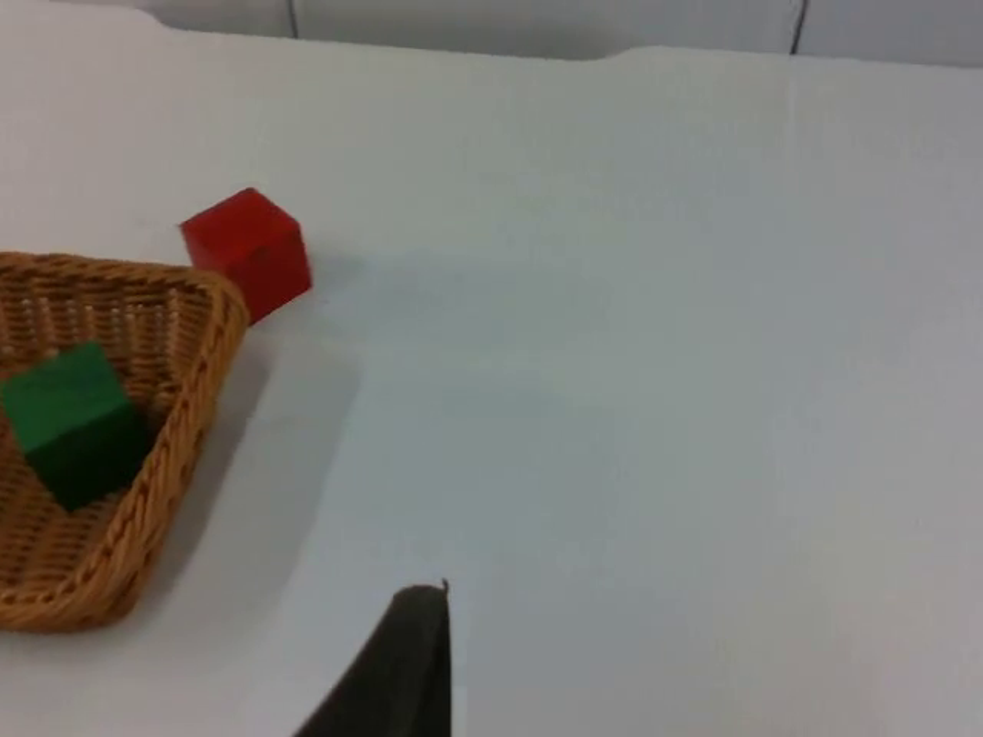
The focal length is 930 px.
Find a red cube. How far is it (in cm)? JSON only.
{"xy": [243, 238], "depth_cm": 52.1}
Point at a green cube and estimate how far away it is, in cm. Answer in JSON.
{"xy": [80, 430], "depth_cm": 42.3}
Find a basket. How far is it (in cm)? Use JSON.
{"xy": [169, 323], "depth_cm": 48.8}
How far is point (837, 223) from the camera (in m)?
0.591
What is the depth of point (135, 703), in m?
0.401
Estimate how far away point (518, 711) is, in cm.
39.3
